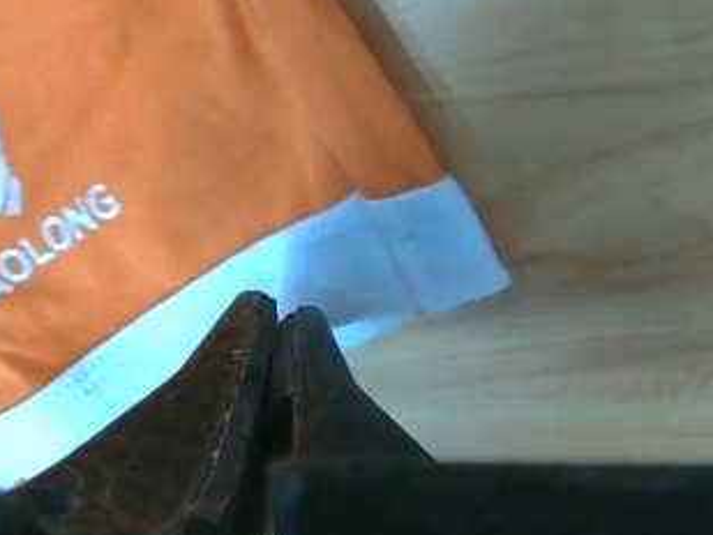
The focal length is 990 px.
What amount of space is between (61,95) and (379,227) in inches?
2.26

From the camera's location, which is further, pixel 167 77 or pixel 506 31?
pixel 167 77

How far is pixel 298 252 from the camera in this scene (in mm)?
151

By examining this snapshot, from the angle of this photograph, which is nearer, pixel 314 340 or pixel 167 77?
pixel 314 340

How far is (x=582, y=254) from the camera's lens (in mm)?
140

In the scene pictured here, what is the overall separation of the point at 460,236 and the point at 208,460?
0.065 metres

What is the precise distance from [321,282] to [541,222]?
0.034 m

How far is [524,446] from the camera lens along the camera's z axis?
0.166m

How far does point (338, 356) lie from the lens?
0.114 metres

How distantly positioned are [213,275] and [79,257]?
0.025 m

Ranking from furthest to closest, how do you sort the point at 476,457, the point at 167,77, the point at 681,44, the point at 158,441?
the point at 476,457
the point at 167,77
the point at 681,44
the point at 158,441

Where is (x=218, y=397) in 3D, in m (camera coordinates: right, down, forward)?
(-0.014, 0.013, 0.100)

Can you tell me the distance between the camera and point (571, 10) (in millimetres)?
120

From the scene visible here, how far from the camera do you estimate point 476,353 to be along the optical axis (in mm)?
158

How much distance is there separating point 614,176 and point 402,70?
3.1cm

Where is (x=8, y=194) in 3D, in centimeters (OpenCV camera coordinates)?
(-6.0, -1.2, 16.6)

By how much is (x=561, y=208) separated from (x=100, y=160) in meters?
0.075

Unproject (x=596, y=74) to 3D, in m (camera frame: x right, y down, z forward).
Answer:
(0.030, -0.024, 0.123)

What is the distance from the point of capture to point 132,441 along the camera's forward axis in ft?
0.290

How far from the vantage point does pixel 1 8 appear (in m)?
0.148

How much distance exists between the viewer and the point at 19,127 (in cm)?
16.1

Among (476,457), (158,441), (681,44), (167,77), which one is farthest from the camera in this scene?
(476,457)

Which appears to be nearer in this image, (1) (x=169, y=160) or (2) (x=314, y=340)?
(2) (x=314, y=340)
